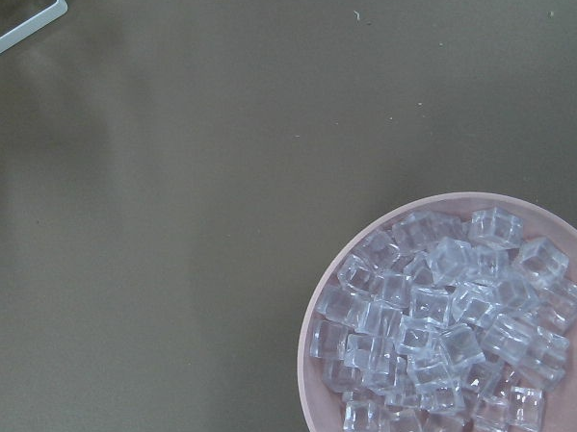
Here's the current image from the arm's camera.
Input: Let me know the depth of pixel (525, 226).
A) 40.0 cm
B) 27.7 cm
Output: B) 27.7 cm
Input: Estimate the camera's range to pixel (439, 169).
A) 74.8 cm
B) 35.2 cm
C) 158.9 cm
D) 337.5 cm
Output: B) 35.2 cm
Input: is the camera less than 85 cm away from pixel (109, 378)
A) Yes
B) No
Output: A) Yes
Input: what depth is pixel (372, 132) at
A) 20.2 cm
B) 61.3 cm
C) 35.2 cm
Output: C) 35.2 cm
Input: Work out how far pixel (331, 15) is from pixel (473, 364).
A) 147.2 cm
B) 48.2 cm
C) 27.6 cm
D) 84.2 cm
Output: C) 27.6 cm
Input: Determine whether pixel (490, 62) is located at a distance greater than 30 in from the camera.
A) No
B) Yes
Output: A) No
